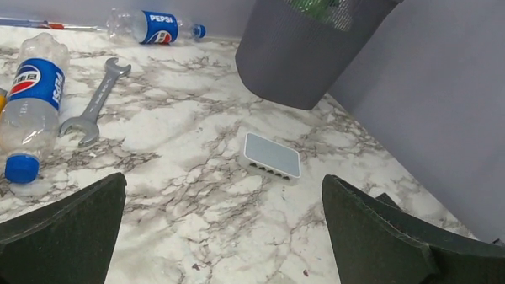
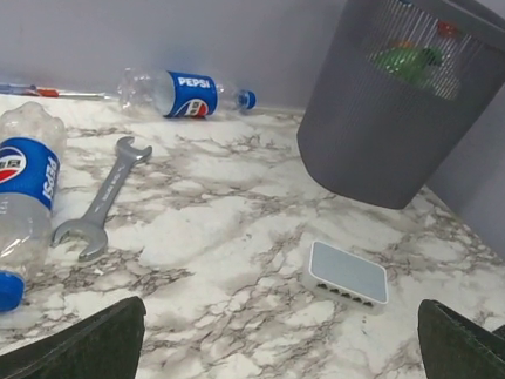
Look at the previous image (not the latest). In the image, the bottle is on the left.
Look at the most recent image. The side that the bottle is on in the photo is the left.
